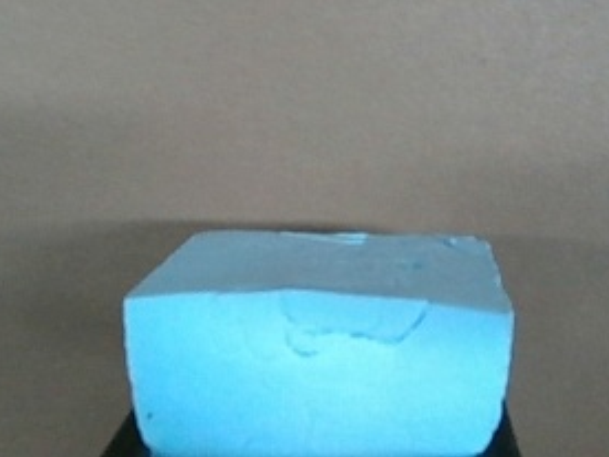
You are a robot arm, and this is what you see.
point (x=40, y=263) depth (from camera) (cm): 22.2
point (x=215, y=396) distance from point (x=259, y=224) (cm): 9.3
point (x=215, y=197) farther than point (x=215, y=396) by (cm): 8.9
point (x=219, y=396) depth estimate (cm): 13.2
depth reading for point (x=5, y=221) (cm): 22.1
Euclidean distance point (x=215, y=197) to point (x=40, y=263) (cm): 4.7
point (x=259, y=224) distance to camera (cm): 22.1
